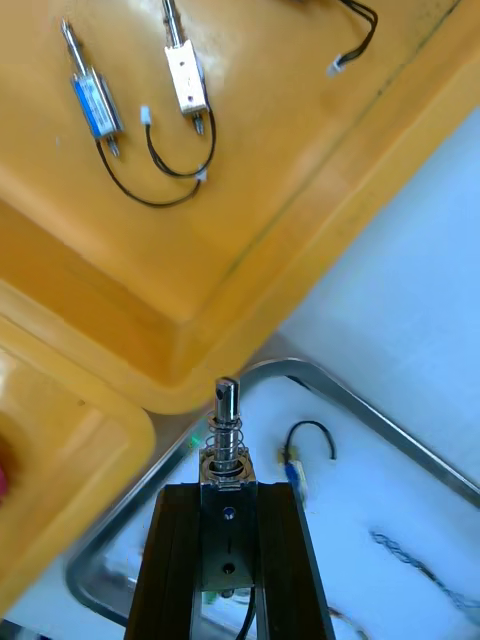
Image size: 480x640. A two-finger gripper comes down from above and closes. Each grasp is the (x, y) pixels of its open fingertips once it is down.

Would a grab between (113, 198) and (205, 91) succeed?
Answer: No

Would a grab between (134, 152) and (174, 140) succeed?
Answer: Yes

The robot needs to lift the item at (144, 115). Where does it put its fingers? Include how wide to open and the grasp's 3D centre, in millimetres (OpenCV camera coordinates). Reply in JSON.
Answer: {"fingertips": [[126, 74], [185, 213]], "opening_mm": 75, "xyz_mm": [-39, -87, 210]}

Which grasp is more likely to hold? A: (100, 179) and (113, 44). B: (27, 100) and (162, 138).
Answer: A

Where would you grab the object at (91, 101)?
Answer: [[71, 151], [140, 73]]

